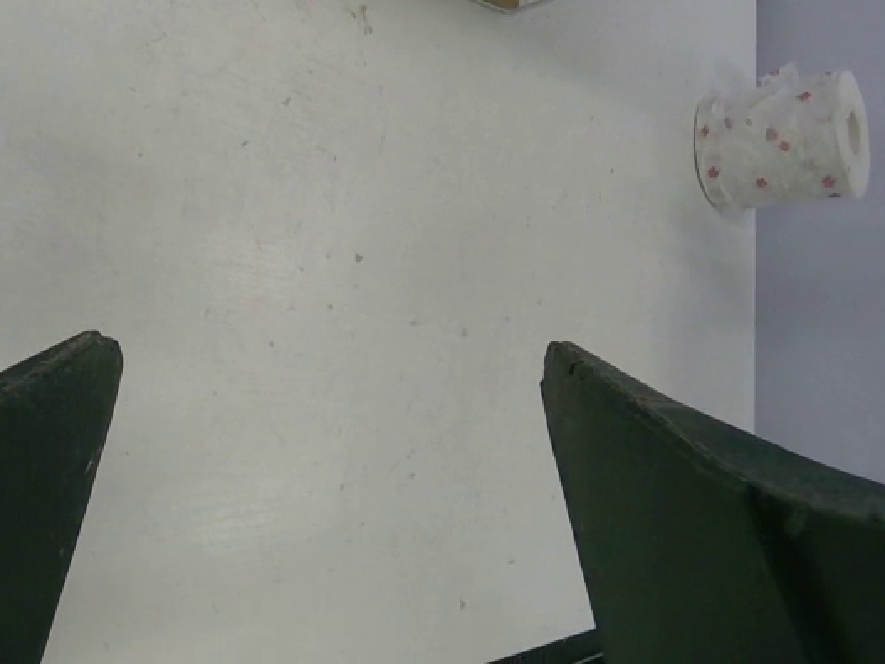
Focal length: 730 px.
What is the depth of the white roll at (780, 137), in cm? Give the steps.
Actual size ≈ 11.8 cm
Edge pixels: (774, 70), (786, 201)
Apparent size = √((786 - 774)² + (201 - 70)²) = 132 px
Distance from the camera = focal length · actual size / apparent size = 730 · 11.8 / 132 = 65.3 cm
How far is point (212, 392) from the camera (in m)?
0.312
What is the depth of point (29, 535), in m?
0.111
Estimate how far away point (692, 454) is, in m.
0.086
